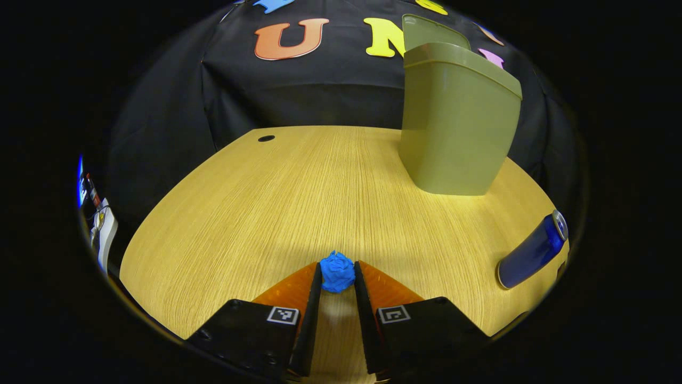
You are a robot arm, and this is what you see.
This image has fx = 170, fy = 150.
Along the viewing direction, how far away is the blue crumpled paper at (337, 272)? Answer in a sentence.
From where the picture was taken, the blue crumpled paper at (337, 272) is about 13 centimetres away.
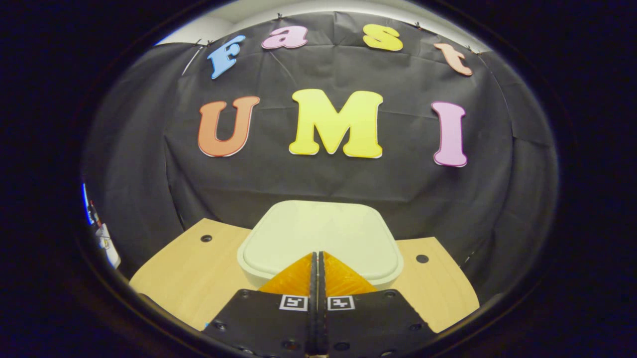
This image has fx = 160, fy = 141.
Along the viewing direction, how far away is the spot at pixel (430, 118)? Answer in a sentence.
From where the picture was taken, the spot at pixel (430, 118) is about 44 centimetres away.
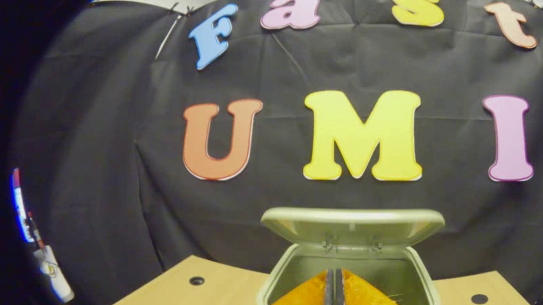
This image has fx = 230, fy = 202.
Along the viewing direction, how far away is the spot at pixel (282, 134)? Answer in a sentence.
From where the picture was taken, the spot at pixel (282, 134) is about 67 centimetres away.
